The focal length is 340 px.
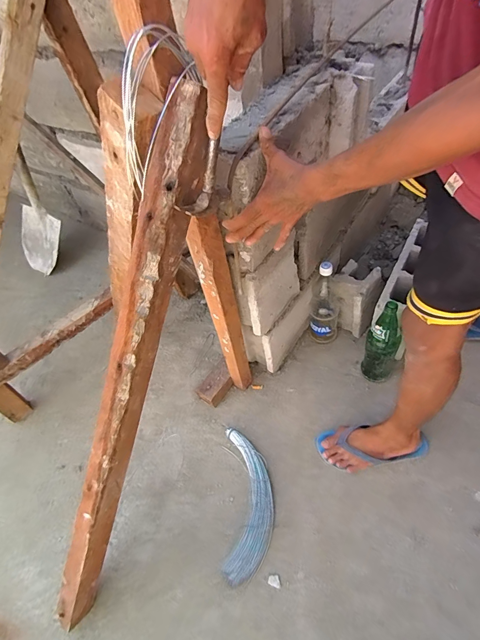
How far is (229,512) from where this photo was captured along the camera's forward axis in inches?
31.70

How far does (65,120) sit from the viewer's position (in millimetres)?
1107

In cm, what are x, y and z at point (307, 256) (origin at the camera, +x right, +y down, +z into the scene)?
(16.4, -15.4, 83.2)

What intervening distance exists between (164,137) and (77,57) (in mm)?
499

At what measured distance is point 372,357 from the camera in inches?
34.17

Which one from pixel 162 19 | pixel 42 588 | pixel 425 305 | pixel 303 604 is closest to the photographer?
pixel 162 19

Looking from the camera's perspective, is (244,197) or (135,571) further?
(135,571)

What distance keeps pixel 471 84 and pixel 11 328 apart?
1.457m

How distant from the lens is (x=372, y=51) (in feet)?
4.281

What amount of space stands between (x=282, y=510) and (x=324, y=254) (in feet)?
2.135

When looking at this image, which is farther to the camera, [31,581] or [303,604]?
[31,581]

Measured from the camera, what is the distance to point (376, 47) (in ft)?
4.244

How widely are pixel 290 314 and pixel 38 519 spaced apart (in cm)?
82.3

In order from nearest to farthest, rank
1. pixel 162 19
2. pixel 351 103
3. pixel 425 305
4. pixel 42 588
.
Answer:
1. pixel 162 19
2. pixel 425 305
3. pixel 351 103
4. pixel 42 588

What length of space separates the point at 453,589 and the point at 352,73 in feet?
3.332

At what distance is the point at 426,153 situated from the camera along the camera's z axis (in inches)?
11.56

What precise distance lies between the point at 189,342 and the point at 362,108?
2.566ft

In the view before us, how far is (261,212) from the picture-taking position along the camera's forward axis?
510 mm

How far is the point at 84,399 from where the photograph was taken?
106.3 cm

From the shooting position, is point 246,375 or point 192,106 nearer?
point 192,106

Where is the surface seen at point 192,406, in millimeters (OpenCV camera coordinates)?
(-137, 251, 993)

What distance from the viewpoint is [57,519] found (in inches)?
33.81

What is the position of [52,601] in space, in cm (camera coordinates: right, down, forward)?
(-41.4, 62.2, 75.5)
